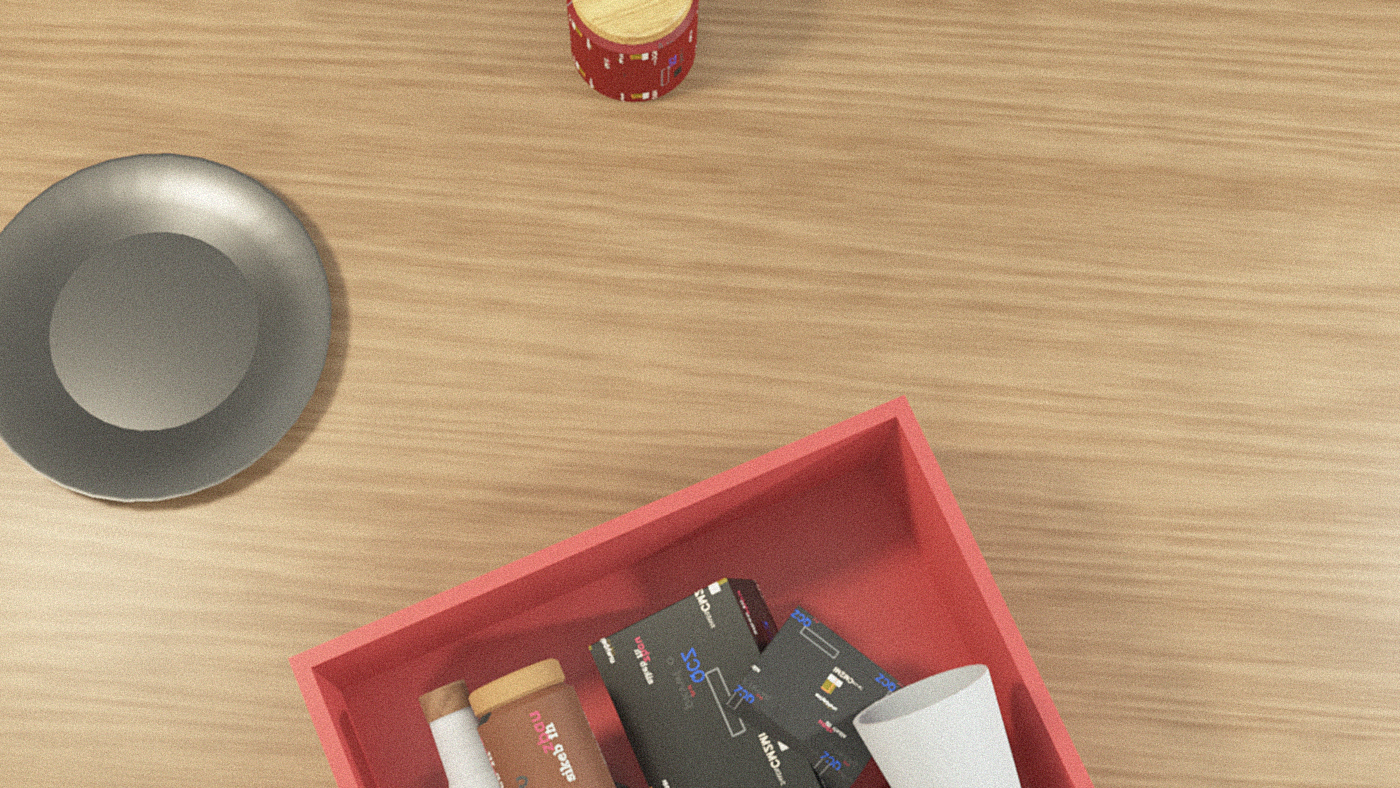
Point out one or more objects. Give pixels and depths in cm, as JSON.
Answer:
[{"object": "plate", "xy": [156, 326], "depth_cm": 135.6}]

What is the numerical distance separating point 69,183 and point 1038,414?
0.670 m

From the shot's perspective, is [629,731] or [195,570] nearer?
[629,731]

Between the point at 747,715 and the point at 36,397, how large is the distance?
20.45 inches

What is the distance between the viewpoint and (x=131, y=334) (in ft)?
4.444

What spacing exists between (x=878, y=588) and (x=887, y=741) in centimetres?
18.7

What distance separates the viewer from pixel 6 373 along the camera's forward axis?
1336mm

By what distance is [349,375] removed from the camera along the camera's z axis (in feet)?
4.444

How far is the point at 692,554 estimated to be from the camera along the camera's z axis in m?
1.325

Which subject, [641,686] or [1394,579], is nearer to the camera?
[641,686]

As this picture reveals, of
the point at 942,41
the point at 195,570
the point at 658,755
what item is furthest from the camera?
the point at 942,41

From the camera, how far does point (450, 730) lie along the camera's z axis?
1220 mm

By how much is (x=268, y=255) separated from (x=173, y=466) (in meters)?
0.156

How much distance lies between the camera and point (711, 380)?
1.359m

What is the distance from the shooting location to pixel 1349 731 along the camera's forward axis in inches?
51.44

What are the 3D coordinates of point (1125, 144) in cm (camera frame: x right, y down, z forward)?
(29.6, -17.4, 141.0)

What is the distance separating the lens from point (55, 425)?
133.0 centimetres

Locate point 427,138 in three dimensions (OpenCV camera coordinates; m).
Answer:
(-0.188, -0.177, 1.400)
